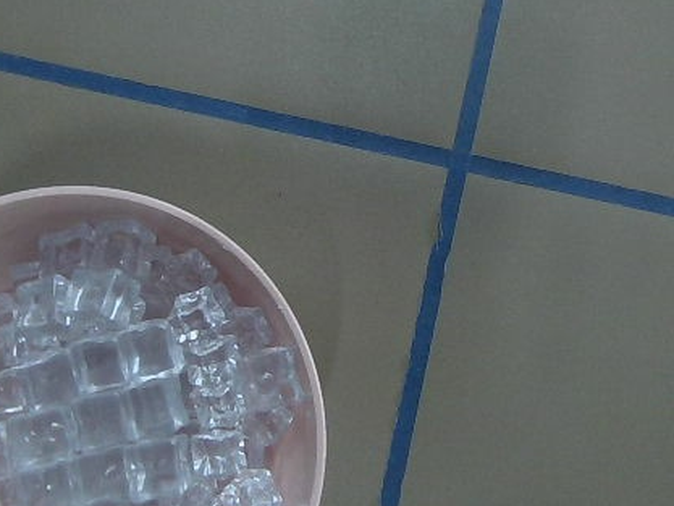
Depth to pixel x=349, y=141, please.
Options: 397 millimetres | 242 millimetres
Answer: 397 millimetres
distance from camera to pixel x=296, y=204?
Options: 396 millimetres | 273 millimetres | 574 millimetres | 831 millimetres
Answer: 396 millimetres
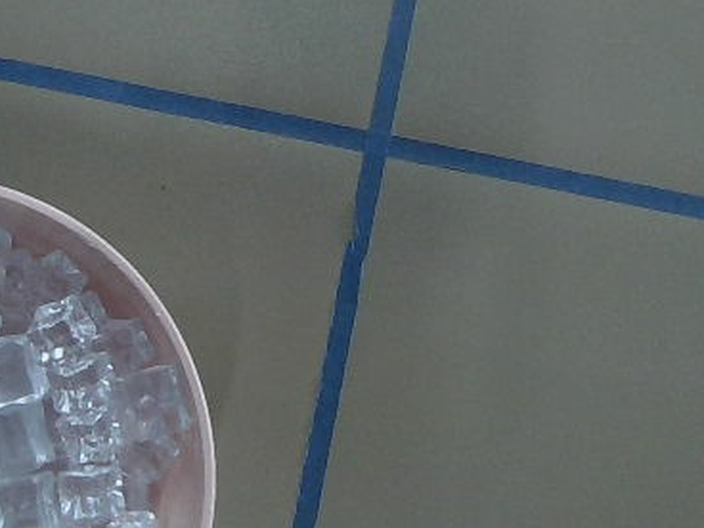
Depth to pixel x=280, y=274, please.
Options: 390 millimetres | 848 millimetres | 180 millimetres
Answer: 390 millimetres
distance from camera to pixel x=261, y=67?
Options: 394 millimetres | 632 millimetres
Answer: 394 millimetres
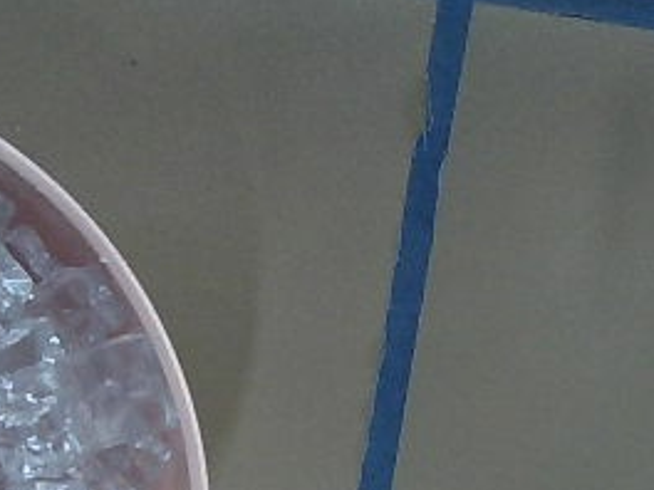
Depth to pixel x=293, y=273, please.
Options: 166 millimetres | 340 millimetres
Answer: 340 millimetres
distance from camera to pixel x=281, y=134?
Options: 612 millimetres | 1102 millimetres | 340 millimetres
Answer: 340 millimetres
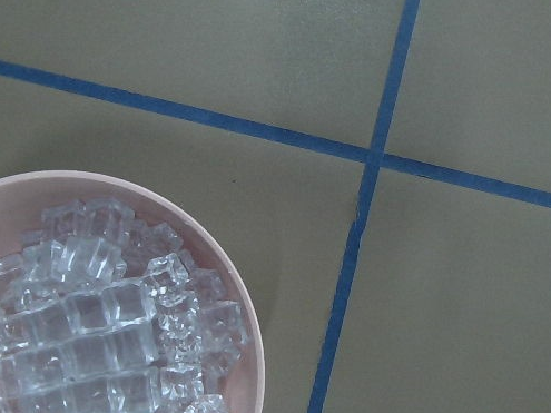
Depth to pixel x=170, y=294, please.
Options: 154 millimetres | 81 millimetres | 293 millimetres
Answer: 293 millimetres
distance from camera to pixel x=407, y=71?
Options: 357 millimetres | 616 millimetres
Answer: 357 millimetres
